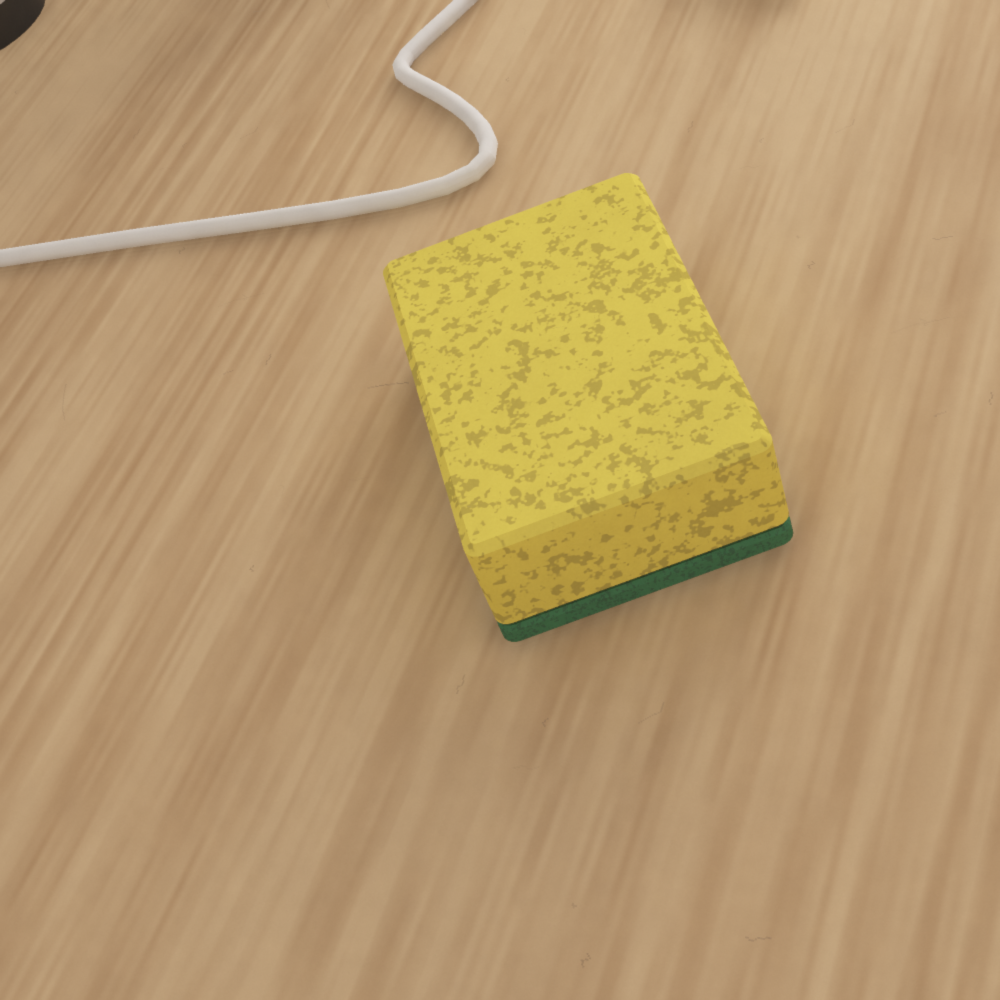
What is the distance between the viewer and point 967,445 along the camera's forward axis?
386 millimetres

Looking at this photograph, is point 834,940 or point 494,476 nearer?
point 834,940

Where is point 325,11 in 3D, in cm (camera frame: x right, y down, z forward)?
(-6.2, -17.4, 59.5)

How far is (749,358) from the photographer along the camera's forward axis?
0.423m

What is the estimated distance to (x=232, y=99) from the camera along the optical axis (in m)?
0.573

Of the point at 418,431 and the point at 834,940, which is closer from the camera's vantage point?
the point at 834,940

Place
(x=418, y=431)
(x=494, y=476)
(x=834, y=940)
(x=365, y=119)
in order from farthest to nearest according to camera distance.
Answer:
(x=365, y=119), (x=418, y=431), (x=494, y=476), (x=834, y=940)

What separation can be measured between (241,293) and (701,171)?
0.140m

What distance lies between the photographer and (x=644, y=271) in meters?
0.403

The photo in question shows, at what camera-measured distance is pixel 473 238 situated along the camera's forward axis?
1.410 feet

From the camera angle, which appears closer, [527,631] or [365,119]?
[527,631]

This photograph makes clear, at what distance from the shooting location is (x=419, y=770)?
14.49 inches

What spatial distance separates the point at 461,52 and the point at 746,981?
0.342 metres

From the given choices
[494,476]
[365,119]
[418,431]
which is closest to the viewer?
[494,476]

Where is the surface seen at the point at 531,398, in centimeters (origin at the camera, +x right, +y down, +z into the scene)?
(0.7, -2.3, 38.5)

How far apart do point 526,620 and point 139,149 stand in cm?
27.1

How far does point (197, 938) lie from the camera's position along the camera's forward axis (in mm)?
355

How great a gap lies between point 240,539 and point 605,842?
0.138 meters

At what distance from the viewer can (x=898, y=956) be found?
0.311m

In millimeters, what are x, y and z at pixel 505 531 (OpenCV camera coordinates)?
(1, 7, 360)

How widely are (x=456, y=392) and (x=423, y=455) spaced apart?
4.3 centimetres

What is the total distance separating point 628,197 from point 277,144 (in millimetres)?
167

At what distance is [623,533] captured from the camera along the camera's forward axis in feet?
1.199
